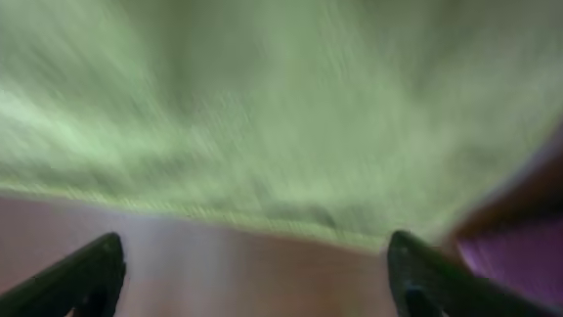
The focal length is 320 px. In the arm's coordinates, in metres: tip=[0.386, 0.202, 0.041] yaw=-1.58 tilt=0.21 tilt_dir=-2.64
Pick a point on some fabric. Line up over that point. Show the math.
Fabric: pixel (307, 100)
Going straight down, the gripper lands at: (239, 148)
Offset right in the picture ~ 0.028 m
Offset up in the picture ~ 0.023 m
Picture right, in the arm's axes = (cos(yaw), sin(yaw)) = (cos(-1.58), sin(-1.58)) = (-0.009, -1.000)
Picture up, in the arm's axes = (-sin(yaw), cos(yaw)) = (1.000, -0.009)
Move = offset right * picture right + offset up * picture up = 0.028 * (-0.009, -1.000) + 0.023 * (1.000, -0.009) = (0.023, -0.028) m
Target = tip + move = (0.386, 0.202) + (0.023, -0.028) = (0.409, 0.174) m
Distance to move = sqrt(0.023**2 + (-0.028)**2) = 0.036 m
Lined up to begin with (within 0.02 m)? 0.036 >= 0.02, so no
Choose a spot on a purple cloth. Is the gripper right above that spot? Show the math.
Purple cloth: pixel (518, 256)
Going straight down, the gripper lands at: (239, 148)
Offset right in the picture ~ 0.159 m
Offset up in the picture ~ -0.076 m
Picture right, in the arm's axes = (cos(yaw), sin(yaw)) = (cos(-1.58), sin(-1.58)) = (-0.009, -1.000)
Picture up, in the arm's axes = (-sin(yaw), cos(yaw)) = (1.000, -0.009)
Move = offset right * picture right + offset up * picture up = 0.159 * (-0.009, -1.000) + (-0.076) * (1.000, -0.009) = (-0.077, -0.158) m
Target = tip + move = (0.386, 0.202) + (-0.077, -0.158) = (0.309, 0.044) m
Distance to move = sqrt((-0.077)**2 + (-0.158)**2) = 0.176 m
Lined up (within 0.02 m)? 0.176 >= 0.02, so no
